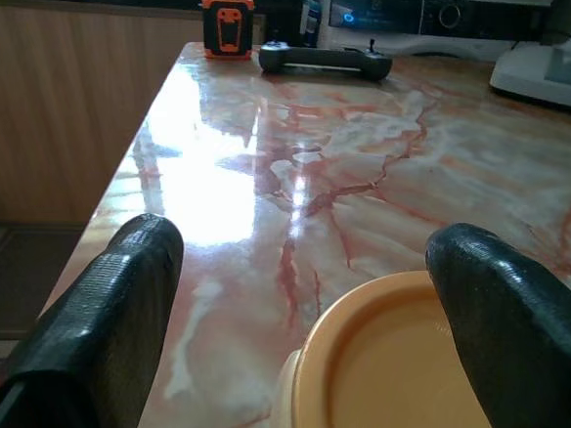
- From where this photo was taken, how far away is the surface at x=430, y=24?
- The surface at x=430, y=24 has a depth from the camera of 91.1 centimetres.
- Distance of the surface at x=141, y=24 from the lens?
- The estimated depth of the surface at x=141, y=24 from the camera is 95.0 centimetres.
- Does the surface at x=96, y=296 fall at a range of less than 3 centimetres from the camera? (yes/no)
- No
